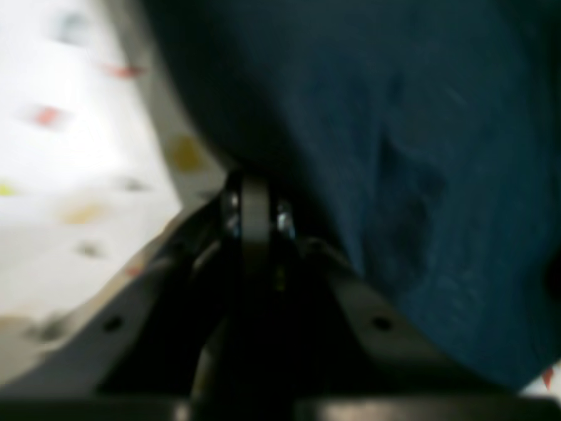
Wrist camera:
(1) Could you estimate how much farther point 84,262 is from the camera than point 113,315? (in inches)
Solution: around 1.0 inches
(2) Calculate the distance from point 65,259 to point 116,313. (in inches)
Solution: around 1.4 inches
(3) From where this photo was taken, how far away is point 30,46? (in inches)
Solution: around 3.4 inches
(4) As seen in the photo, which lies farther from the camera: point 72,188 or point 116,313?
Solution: point 72,188
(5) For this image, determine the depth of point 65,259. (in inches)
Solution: around 3.4 inches
